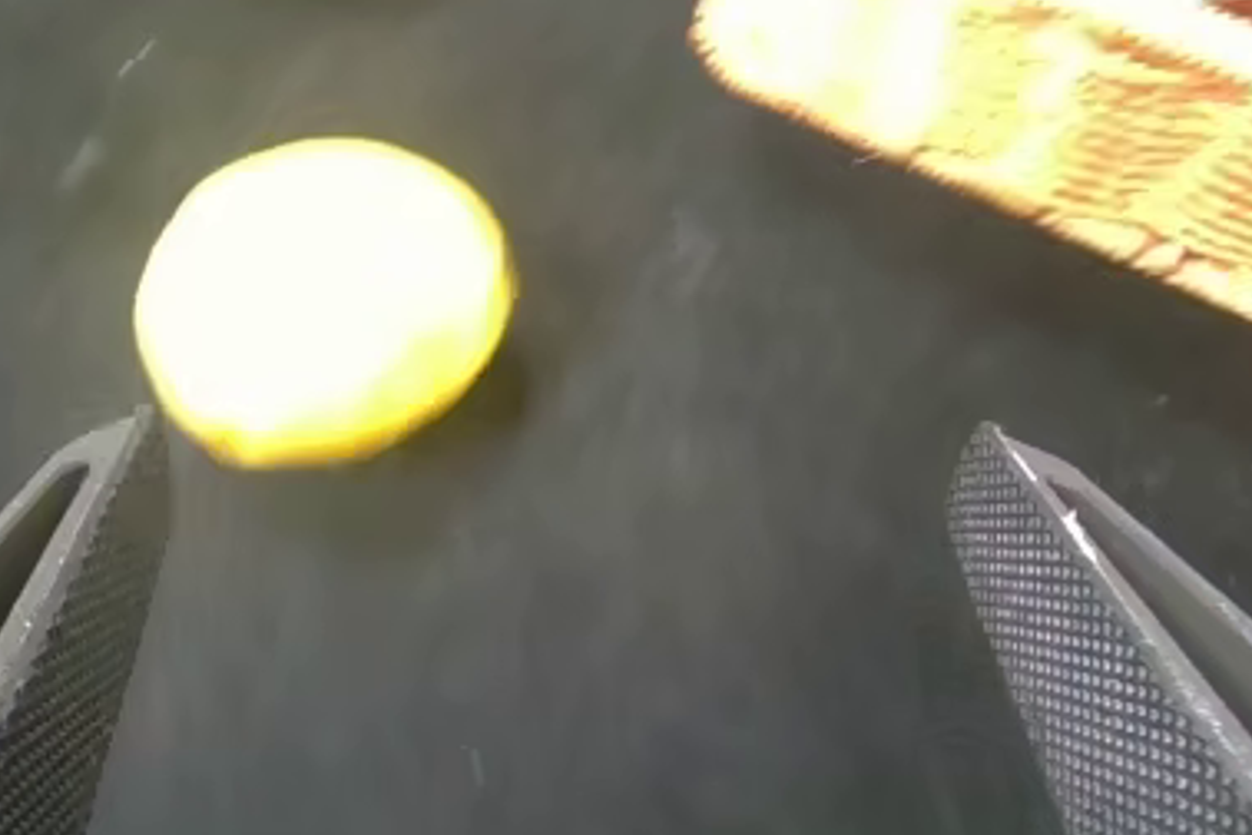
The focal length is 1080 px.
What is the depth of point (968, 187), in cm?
25.9
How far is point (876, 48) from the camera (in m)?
0.24
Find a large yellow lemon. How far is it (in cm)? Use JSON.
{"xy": [322, 299], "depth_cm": 22.2}
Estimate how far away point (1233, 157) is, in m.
0.21
